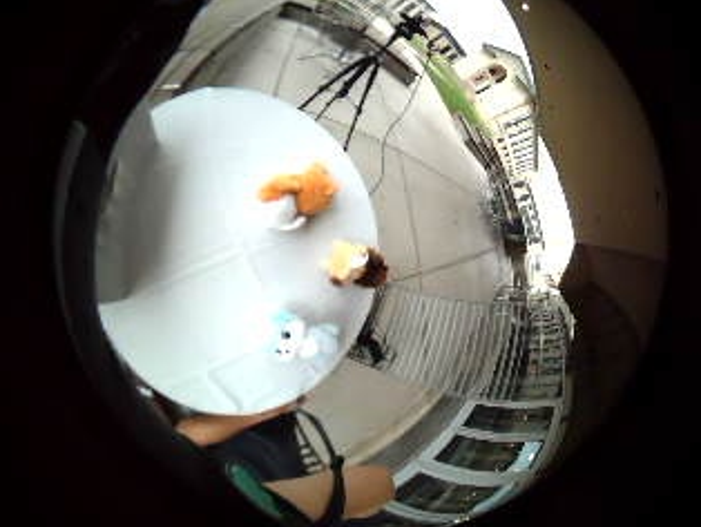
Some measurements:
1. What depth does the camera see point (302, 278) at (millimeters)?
359 mm
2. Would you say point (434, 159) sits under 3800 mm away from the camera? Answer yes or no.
yes
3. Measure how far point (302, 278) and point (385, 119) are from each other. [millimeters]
2263 mm
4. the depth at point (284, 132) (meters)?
0.322 m
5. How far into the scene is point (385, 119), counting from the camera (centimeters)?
161.8 cm
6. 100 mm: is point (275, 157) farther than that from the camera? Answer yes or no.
yes
